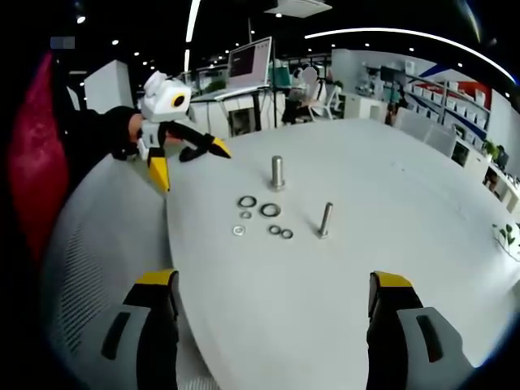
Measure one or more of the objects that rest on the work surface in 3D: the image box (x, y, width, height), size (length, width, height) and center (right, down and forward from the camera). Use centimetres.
1. silver metal bolt: [318, 202, 15, 36], [1.6, 0.7, 5.8], [9.0, 3.8, 22.2] cm

